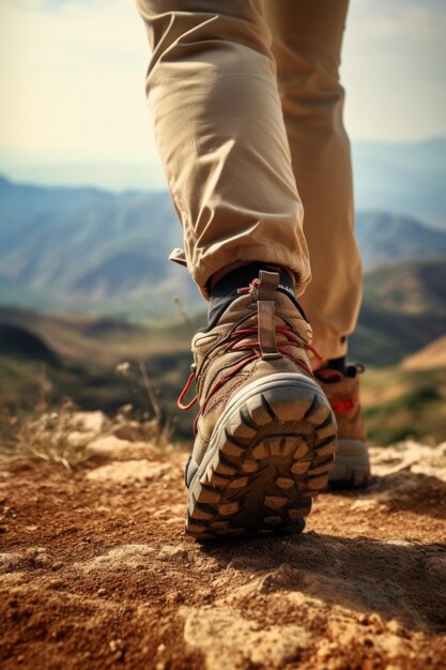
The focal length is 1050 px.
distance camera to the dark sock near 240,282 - 799 mm
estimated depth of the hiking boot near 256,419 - 710 mm
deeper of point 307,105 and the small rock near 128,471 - the small rock near 128,471
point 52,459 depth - 1226 mm
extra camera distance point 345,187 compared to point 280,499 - 240 mm
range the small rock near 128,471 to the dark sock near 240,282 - 420 mm
